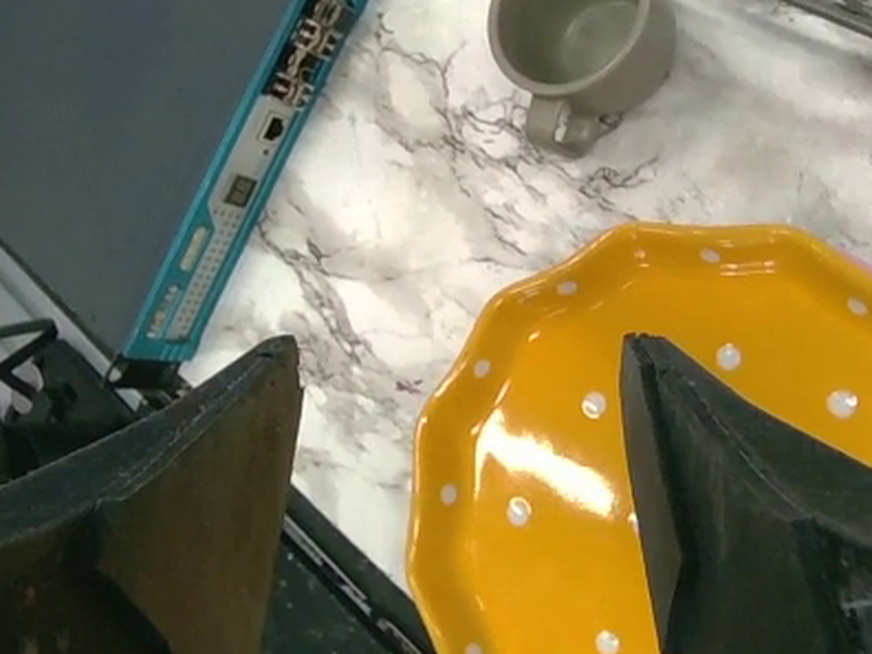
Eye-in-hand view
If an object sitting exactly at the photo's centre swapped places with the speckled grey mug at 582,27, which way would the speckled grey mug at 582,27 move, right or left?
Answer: Left
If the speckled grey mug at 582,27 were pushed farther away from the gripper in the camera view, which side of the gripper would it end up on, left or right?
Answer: Right
